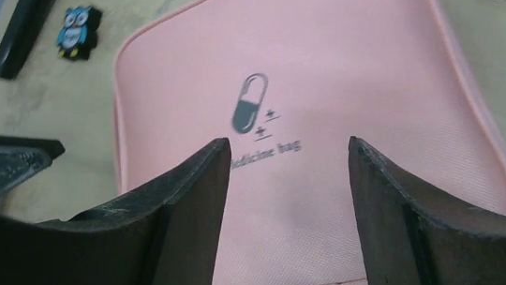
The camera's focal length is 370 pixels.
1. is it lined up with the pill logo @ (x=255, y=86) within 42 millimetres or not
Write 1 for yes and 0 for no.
0
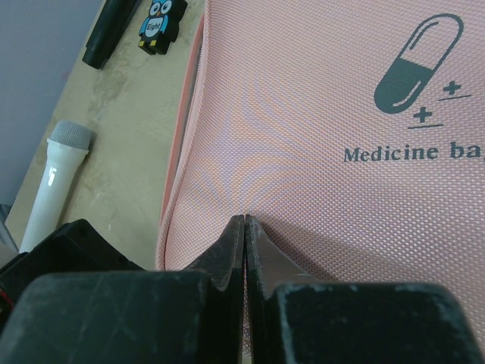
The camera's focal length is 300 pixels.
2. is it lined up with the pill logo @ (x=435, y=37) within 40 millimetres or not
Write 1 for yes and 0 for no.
0
